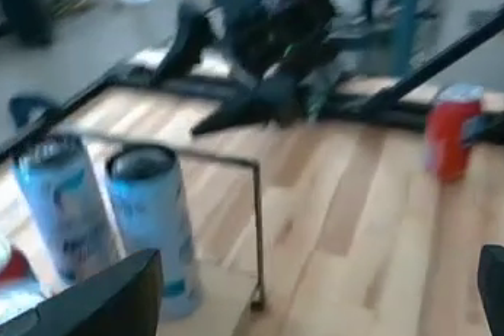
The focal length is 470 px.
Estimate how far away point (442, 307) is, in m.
0.50
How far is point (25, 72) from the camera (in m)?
3.21
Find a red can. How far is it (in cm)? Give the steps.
Location: (456, 105)
Endpoints: (437, 178), (462, 85)
Apparent size = sqrt((462 - 437)**2 + (178 - 85)**2) = 96 px
Actual size ~ 12.9 cm
Depth = focal length * actual size / apparent size = 470 * 12.9 / 96 = 63.2 cm
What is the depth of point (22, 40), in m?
3.66
